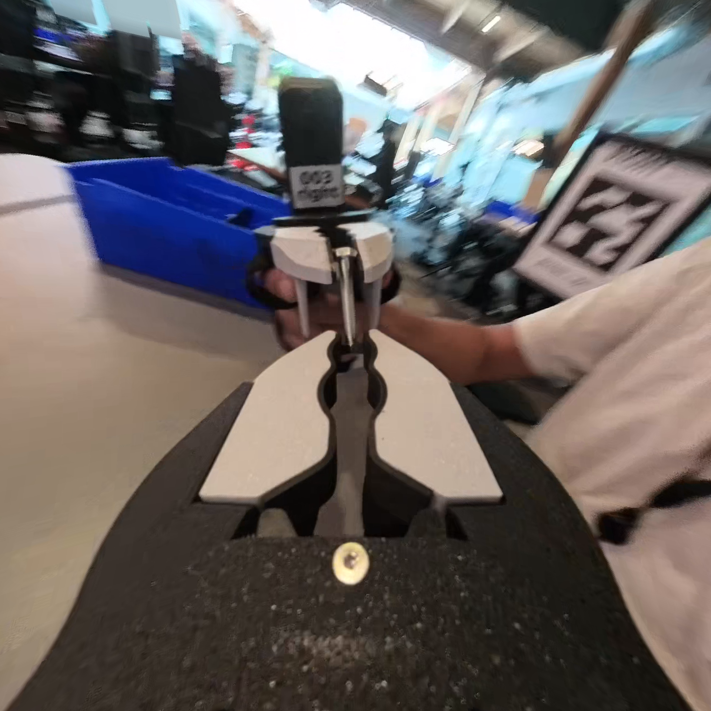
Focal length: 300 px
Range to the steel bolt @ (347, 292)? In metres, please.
Approximately 0.123 m.
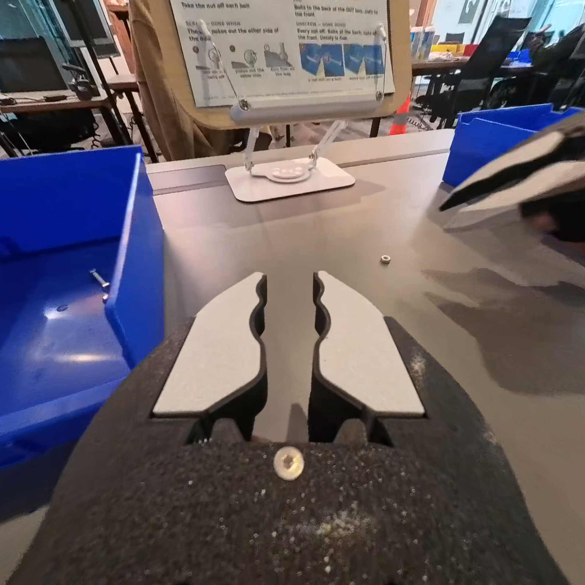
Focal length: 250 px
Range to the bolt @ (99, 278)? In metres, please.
Approximately 0.272 m.
